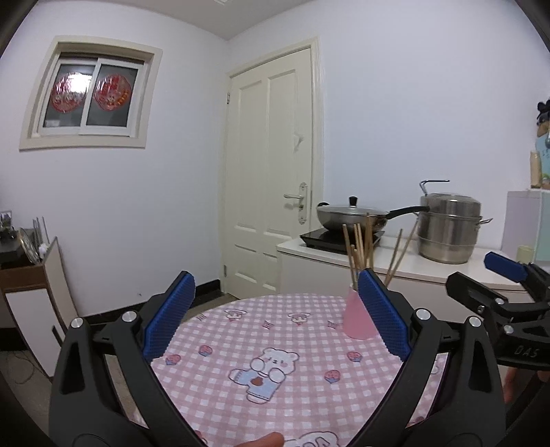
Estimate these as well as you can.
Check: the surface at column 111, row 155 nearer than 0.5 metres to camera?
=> No
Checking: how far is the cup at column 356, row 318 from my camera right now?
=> 0.354 metres
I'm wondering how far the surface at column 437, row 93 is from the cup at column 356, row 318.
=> 1.122 metres
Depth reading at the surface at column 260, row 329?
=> 0.398 metres
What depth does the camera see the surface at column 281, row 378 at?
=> 0.260 metres
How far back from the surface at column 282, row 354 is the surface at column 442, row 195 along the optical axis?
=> 0.279 metres
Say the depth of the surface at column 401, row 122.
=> 0.883 metres
